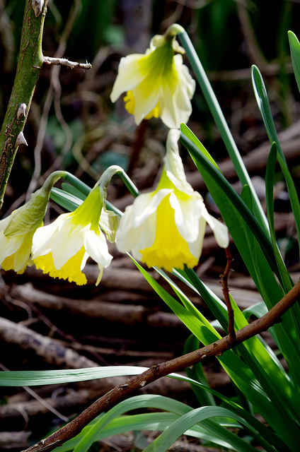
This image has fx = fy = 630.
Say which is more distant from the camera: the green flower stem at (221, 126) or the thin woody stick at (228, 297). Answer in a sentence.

Seen from the camera, of the green flower stem at (221, 126) and the thin woody stick at (228, 297) the further one is the green flower stem.

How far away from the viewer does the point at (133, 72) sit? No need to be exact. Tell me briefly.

From the lens, the point at (133, 72) is about 35cm away.

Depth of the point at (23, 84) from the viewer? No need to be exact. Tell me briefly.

Measured from the camera, the point at (23, 84) is 37cm away.

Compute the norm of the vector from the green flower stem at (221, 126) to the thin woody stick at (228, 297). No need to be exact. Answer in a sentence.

The Euclidean distance from the green flower stem at (221, 126) to the thin woody stick at (228, 297) measures 16cm.

